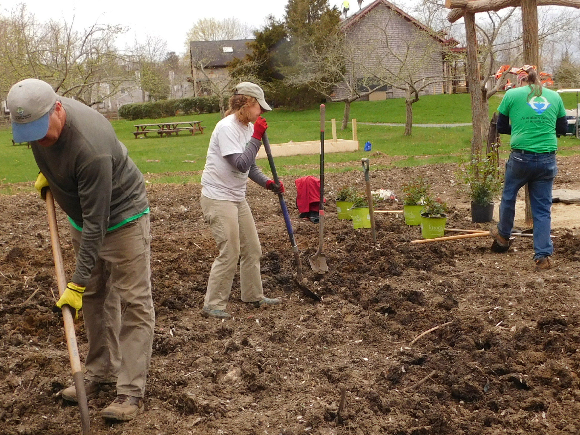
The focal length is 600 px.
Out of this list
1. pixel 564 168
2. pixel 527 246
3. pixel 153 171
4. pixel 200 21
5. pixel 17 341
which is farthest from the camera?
pixel 200 21

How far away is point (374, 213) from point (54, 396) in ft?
15.6

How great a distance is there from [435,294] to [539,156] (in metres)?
1.80

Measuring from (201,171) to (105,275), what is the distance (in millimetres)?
12223

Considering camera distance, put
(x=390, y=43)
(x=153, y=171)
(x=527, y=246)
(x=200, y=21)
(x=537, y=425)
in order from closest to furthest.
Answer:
(x=537, y=425) < (x=527, y=246) < (x=153, y=171) < (x=390, y=43) < (x=200, y=21)

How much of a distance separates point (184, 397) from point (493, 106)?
3311cm

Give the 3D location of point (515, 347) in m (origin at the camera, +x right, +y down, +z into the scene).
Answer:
(1.51, 0.87, 3.98)

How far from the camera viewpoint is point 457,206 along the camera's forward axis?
9.14 metres

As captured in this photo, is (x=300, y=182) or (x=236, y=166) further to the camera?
(x=300, y=182)

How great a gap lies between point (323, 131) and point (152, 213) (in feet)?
14.0

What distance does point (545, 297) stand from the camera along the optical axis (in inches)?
192

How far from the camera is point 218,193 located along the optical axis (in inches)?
189

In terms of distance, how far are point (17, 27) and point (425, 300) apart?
2120 cm

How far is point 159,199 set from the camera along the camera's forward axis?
10.4 m

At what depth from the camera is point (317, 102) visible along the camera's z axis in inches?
1634

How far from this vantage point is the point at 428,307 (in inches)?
193

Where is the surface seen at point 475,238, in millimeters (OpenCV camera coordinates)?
(2215, 245, 7096)

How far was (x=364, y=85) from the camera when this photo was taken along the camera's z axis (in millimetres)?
27907

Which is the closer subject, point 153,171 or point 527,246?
point 527,246

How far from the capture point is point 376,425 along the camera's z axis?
10.4 feet

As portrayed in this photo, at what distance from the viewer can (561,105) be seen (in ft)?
18.9

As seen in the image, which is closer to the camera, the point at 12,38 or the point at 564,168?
the point at 564,168

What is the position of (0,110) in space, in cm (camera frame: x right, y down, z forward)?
(-2307, -854, 4782)
